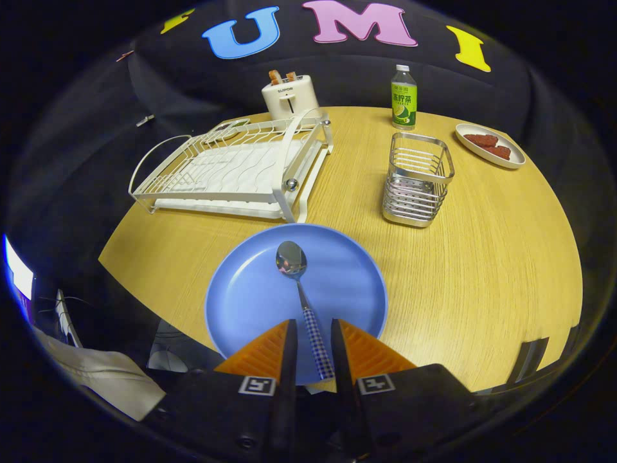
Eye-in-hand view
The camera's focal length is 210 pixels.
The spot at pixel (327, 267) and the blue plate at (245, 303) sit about 10.4 cm from each other.
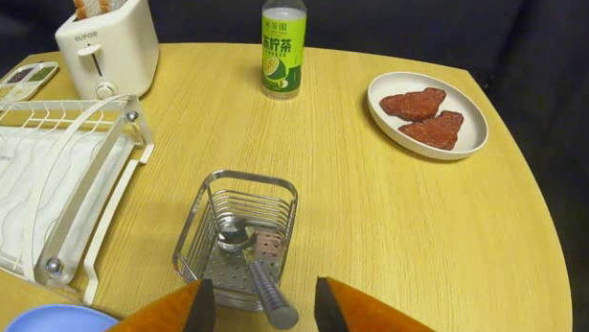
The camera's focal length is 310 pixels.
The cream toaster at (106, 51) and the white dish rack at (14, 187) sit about 24.9 cm from each other.
